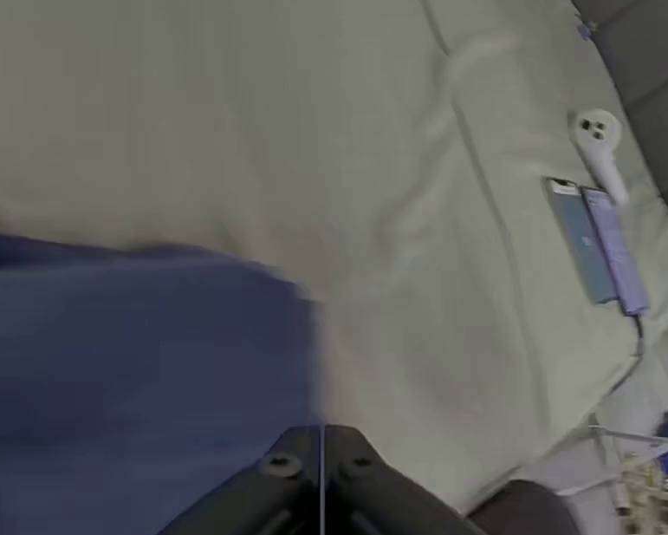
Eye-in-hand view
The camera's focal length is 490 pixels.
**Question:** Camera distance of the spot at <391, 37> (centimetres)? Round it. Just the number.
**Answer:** 42

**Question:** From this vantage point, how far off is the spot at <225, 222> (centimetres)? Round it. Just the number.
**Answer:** 25

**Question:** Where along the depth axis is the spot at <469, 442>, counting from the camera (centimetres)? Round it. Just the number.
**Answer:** 31

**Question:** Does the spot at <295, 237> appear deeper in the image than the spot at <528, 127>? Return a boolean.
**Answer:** False

